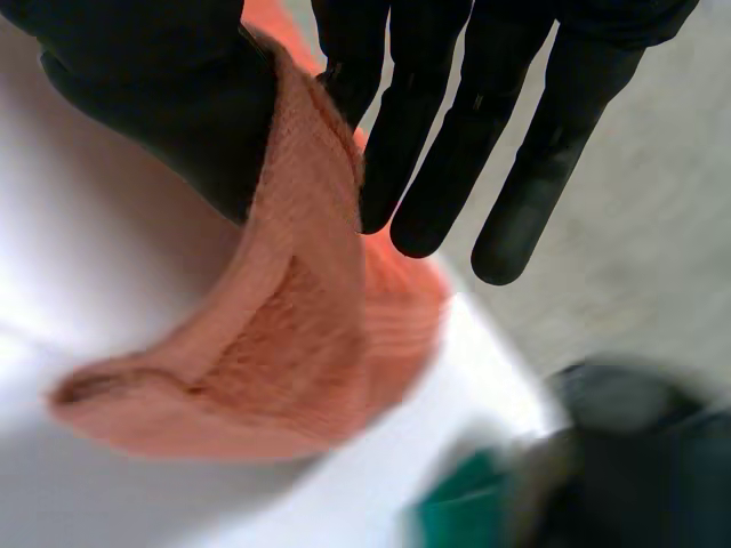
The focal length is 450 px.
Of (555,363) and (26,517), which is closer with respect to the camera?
(26,517)

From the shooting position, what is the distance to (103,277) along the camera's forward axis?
0.217 m

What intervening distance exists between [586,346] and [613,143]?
0.242 metres

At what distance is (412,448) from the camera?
320 millimetres

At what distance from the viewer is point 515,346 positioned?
58.8cm

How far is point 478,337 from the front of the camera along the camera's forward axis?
1.884ft

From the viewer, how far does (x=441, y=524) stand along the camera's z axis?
0.845 ft

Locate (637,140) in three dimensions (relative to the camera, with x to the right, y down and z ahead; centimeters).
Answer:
(30.9, -14.5, 49.9)

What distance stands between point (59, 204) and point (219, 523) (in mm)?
171

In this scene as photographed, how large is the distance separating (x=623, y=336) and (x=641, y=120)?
24.8 centimetres

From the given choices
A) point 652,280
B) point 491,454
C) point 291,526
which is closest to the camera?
point 291,526

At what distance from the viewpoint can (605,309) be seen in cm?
53.5

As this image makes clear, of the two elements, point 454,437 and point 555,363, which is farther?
point 555,363

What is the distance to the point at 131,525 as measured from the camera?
0.164 m

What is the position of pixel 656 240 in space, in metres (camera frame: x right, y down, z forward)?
(0.332, -0.034, 0.503)

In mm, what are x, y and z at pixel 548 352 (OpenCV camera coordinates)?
(238, 104, 569)

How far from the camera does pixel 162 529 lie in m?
0.171

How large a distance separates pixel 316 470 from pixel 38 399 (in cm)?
13.8

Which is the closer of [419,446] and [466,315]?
[419,446]

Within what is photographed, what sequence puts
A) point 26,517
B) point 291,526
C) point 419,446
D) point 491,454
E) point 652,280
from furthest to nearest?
point 652,280
point 491,454
point 419,446
point 291,526
point 26,517

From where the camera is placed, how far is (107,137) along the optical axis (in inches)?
10.89

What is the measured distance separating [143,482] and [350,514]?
0.377ft

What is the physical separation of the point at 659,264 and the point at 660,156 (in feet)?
0.392
